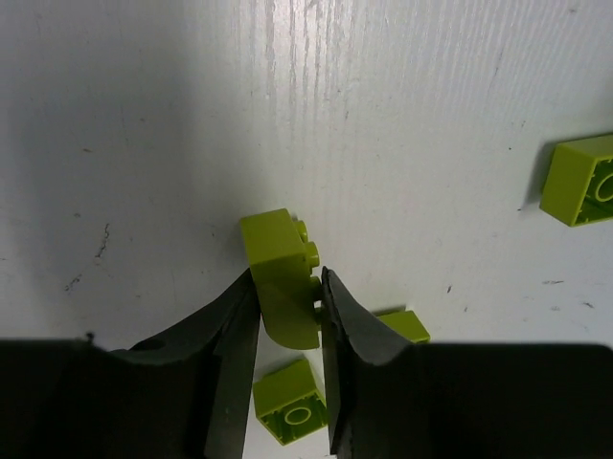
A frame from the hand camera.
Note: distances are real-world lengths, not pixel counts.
What's the distance between the point at (x=386, y=117) and the point at (x=508, y=278)? Roughly is fine. -> 12cm
What's the distance between the point at (x=524, y=326) and the point at (x=572, y=162)? Roughly is fine. -> 12cm
What's the distance between the point at (x=245, y=54) and the point at (x=169, y=208)? Roughly is fine. -> 6cm
I'd like the distance from the camera to the point at (x=524, y=326). Roughly is fine. -> 23cm
